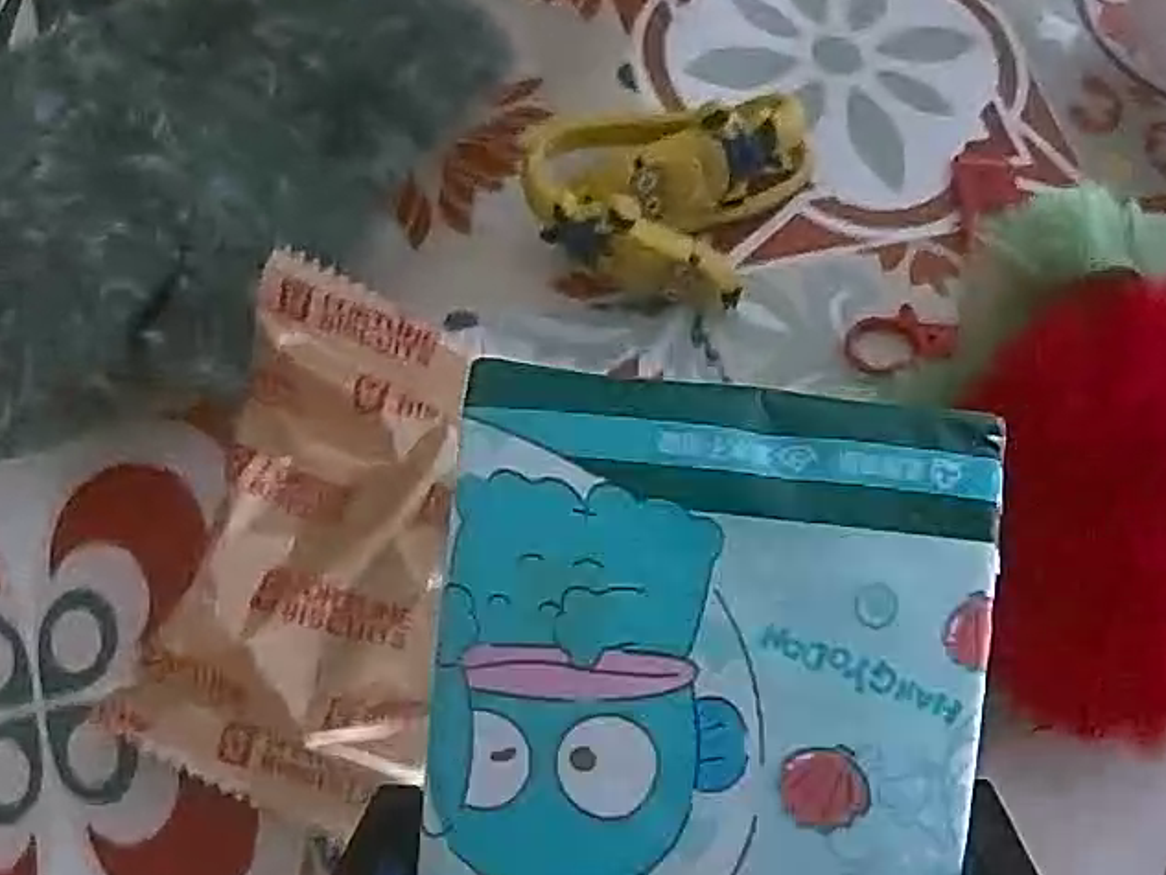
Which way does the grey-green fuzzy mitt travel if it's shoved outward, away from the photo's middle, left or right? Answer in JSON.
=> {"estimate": "left"}
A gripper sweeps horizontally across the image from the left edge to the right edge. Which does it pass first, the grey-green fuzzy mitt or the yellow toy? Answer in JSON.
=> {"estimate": "the grey-green fuzzy mitt"}
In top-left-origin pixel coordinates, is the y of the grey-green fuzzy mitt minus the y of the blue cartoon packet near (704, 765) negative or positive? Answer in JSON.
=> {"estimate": "negative"}
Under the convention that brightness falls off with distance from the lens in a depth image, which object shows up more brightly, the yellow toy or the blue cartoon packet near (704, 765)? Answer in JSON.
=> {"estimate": "the blue cartoon packet"}
